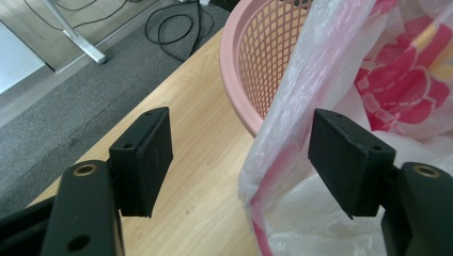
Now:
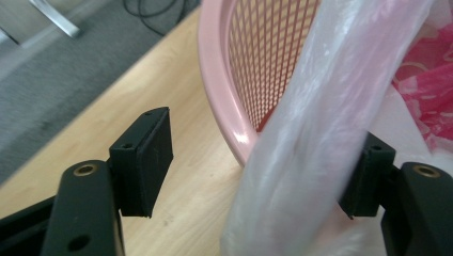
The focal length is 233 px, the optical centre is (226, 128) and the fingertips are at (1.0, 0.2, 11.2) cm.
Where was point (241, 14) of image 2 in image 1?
[251, 35]
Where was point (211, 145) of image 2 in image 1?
[225, 148]
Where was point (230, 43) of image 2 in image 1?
[239, 60]
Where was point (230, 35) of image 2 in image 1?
[240, 55]
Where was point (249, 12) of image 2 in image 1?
[257, 35]
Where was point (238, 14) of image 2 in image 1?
[249, 34]
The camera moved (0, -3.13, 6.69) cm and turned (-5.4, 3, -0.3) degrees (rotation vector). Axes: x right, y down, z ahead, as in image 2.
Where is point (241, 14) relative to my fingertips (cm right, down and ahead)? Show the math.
Match in image 1: (251, 35)
Lens distortion: small
Without the rotation = (251, 35) rotated by (5.4, -3, 0.3) degrees = (240, 9)
Shift in y = 9 − 14 = -5 px, too small to triangulate
Depth by eye ≈ 15.5 cm
Right of the camera = (x − centre x) × depth / focal length = (241 − 226) × 15.5 / 233 = 1.0 cm
Down from the camera = (y − centre y) × depth / focal length = (14 − 128) × 15.5 / 233 = -7.6 cm
From the fingertips = (right, down, depth) − fingertips = (1.0, -7.6, 15.5) − (1.0, 0.2, 11.2) = (0.0, -7.8, 4.3) cm
Between the fingers? no
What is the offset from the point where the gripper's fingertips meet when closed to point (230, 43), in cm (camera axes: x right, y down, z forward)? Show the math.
Match in image 1: (239, 60)
Lens distortion: small
Without the rotation = (239, 60) rotated by (5.4, -3, 0.3) degrees = (227, 36)
Shift in y = 36 − 43 = -7 px, too small to triangulate
Depth by eye ≈ 13.6 cm
Right of the camera = (x − centre x) × depth / focal length = (230 − 226) × 13.6 / 233 = 0.2 cm
Down from the camera = (y − centre y) × depth / focal length = (43 − 128) × 13.6 / 233 = -5.0 cm
From the fingertips = (right, down, depth) − fingertips = (0.2, -5.0, 13.6) − (1.0, 0.2, 11.2) = (-0.8, -5.2, 2.4) cm
Between the fingers? no
